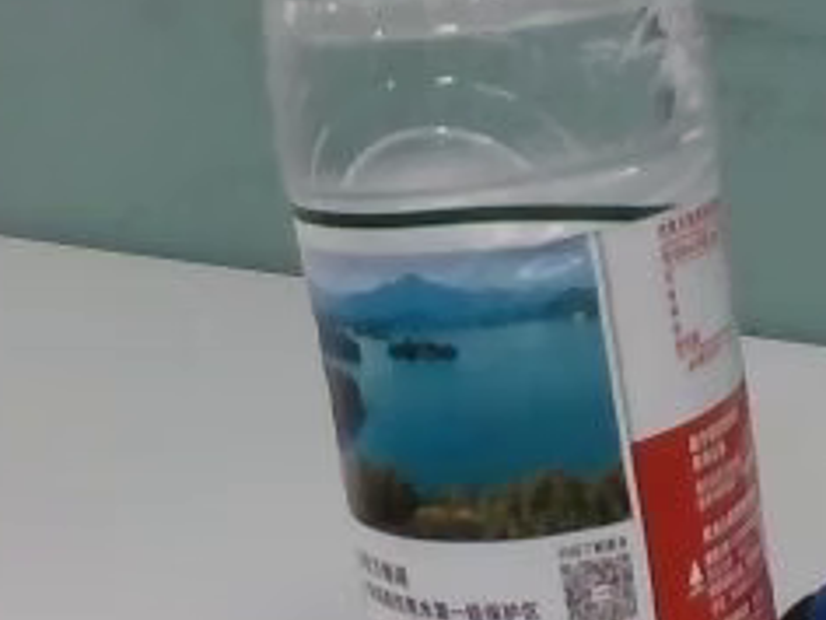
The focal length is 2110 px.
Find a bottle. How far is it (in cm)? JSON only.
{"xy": [488, 54], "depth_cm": 28.2}
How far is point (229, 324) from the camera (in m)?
0.779
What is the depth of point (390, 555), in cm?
30.7
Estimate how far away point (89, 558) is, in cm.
55.5
